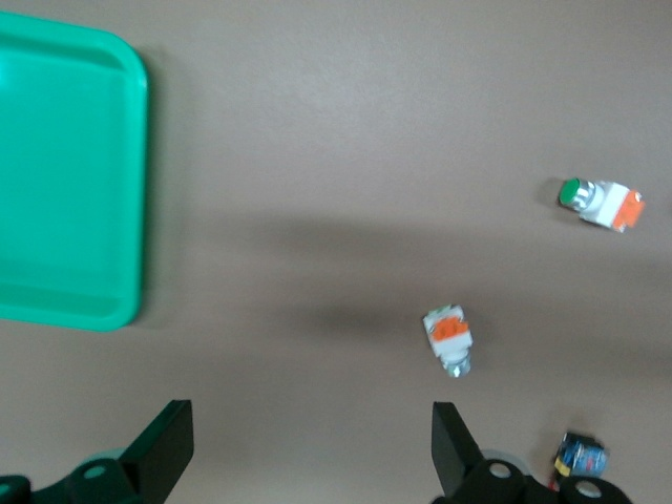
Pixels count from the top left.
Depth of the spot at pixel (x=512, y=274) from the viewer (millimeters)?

Depth: 402 mm.

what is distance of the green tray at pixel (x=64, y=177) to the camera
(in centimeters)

Approximately 37.8 cm.

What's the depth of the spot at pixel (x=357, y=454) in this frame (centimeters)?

It's roughly 45.4 cm from the lens.

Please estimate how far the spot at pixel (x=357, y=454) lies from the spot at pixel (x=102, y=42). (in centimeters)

Somewhere around 46.6 cm.

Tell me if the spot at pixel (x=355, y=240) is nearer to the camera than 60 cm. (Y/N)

Y.

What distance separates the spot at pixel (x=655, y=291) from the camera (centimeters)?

Around 40.6 cm.

